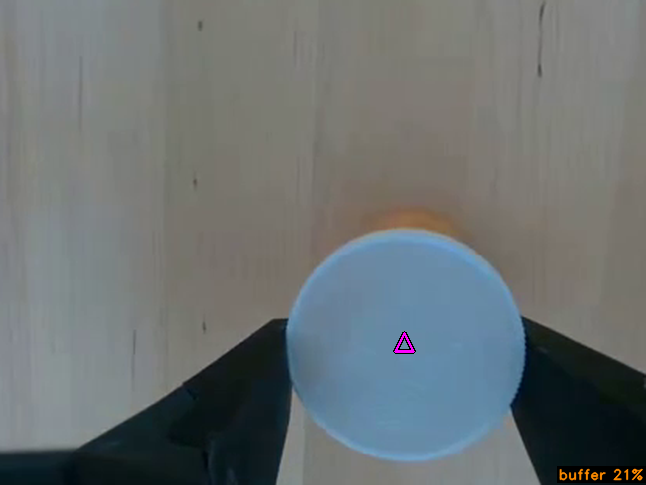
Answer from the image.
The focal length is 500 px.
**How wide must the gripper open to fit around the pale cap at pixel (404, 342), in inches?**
1.7 inches

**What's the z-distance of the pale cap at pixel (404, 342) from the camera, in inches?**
3.5 inches

